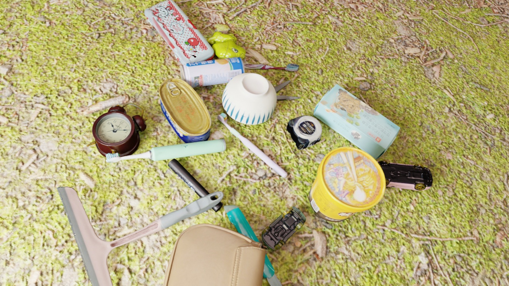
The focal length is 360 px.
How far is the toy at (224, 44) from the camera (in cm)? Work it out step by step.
Endpoints: (207, 39), (244, 57)
True size ≈ 9.7 cm
Apparent size = √((244 - 207)² + (57 - 39)²) = 41 px
Depth = focal length × true size / apparent size = 360 × 9.7 / 41 = 85.2 cm
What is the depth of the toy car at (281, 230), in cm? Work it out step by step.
Endpoints: (264, 246), (301, 211)
True size ≈ 9.2 cm
Apparent size = √((301 - 264)² + (246 - 211)²) = 51 px
Depth = focal length × true size / apparent size = 360 × 9.2 / 51 = 64.9 cm
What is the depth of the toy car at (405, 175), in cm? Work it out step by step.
Endpoints: (384, 173), (432, 179)
True size ≈ 10.1 cm
Apparent size = √((432 - 384)² + (179 - 173)²) = 48 px
Depth = focal length × true size / apparent size = 360 × 10.1 / 48 = 75.8 cm
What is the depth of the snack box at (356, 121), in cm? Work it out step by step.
Endpoints: (322, 97), (390, 145)
True size ≈ 18.3 cm
Apparent size = √((390 - 322)² + (145 - 97)²) = 83 px
Depth = focal length × true size / apparent size = 360 × 18.3 / 83 = 79.4 cm
